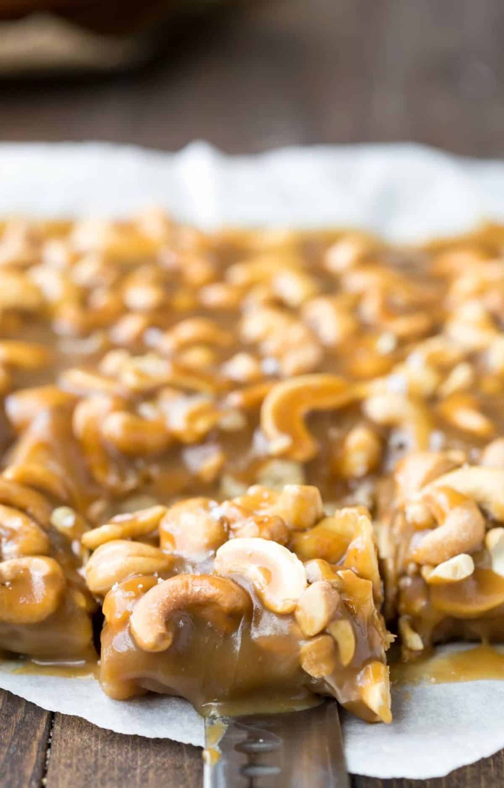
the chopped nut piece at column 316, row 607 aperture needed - 0.3 in
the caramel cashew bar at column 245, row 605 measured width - 2.3 in
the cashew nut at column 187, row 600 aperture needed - 0.6 in
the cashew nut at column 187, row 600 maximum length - 0.9 in
